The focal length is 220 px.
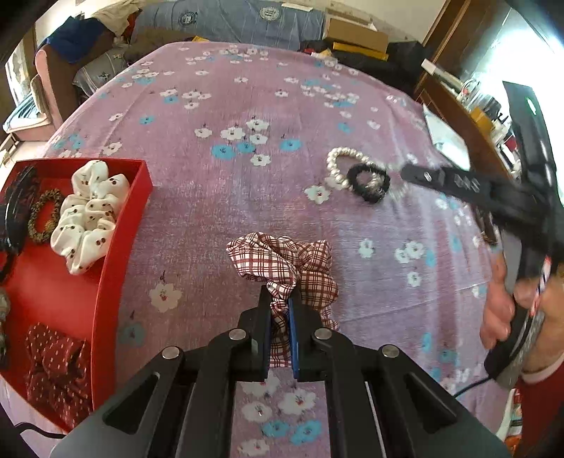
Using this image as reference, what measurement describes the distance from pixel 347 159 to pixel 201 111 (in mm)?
197

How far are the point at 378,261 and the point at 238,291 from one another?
0.435 ft

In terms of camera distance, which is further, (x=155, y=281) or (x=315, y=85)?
(x=315, y=85)

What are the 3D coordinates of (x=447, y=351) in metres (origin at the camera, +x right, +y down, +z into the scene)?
(0.192, 0.134, 0.167)

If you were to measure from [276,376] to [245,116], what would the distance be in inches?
11.08

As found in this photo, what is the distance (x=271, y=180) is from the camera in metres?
0.207

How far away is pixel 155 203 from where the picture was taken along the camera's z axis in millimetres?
169

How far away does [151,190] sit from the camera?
0.172m

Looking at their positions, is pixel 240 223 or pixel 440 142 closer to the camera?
pixel 240 223

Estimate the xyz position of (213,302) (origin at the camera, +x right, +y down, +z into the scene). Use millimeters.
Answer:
(-49, 49, 148)

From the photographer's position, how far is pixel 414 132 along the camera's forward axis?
1.141ft

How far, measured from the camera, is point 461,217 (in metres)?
0.273

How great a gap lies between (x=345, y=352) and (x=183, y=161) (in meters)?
0.211

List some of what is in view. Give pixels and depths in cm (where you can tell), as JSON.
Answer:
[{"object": "black clip", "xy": [16, 204]}, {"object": "leopard hair tie", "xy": [44, 220]}, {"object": "white scrunchie", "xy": [88, 215]}, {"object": "red-and-white plaid scrunchie", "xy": [282, 261], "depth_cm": 11.1}, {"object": "wooden desk", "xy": [466, 117]}, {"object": "pearls", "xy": [340, 166], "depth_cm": 24.1}]

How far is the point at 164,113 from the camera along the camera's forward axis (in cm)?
22.2

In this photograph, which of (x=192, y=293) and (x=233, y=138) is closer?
(x=192, y=293)

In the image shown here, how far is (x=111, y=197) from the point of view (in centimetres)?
13.2

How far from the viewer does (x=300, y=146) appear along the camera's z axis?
0.786 feet
